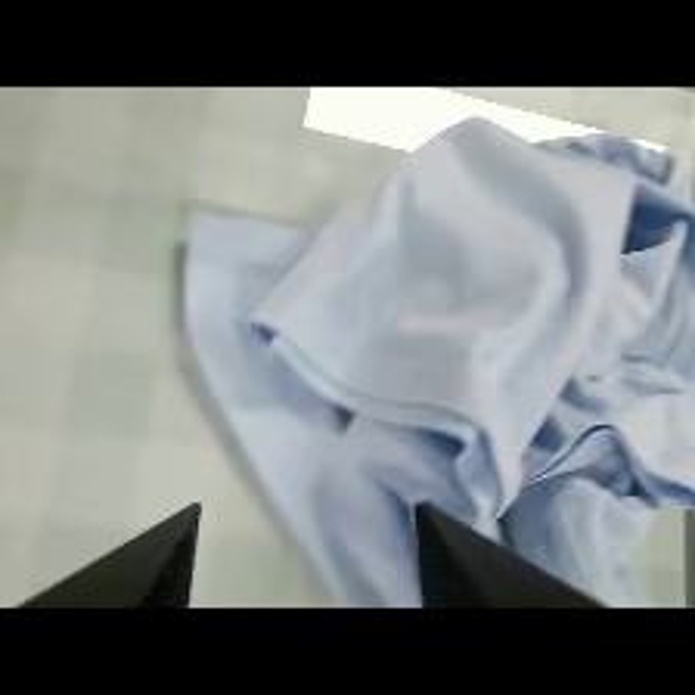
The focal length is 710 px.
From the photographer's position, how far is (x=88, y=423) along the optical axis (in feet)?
1.132

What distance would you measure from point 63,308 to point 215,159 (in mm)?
115

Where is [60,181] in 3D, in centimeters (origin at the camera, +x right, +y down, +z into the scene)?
(-12.2, -10.3, 36.0)

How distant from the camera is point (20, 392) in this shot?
0.340m

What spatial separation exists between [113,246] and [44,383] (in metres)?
0.077

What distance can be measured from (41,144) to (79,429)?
0.486ft

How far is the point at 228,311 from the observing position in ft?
1.215

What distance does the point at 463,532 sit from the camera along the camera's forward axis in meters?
0.172

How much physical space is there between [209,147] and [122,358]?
0.126 meters

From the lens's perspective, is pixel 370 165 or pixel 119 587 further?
pixel 370 165

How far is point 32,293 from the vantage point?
1.144 feet

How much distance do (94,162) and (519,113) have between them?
0.255 metres

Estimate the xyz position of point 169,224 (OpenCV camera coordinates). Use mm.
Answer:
(-69, -84, 369)

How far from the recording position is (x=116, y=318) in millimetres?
356

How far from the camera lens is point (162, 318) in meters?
0.361

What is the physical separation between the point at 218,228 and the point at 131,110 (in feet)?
0.257

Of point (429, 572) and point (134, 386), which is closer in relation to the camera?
point (429, 572)

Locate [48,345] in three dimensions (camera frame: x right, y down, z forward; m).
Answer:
(-0.124, -0.020, 0.347)

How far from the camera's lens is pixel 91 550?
0.334 metres

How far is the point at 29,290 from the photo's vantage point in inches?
13.72
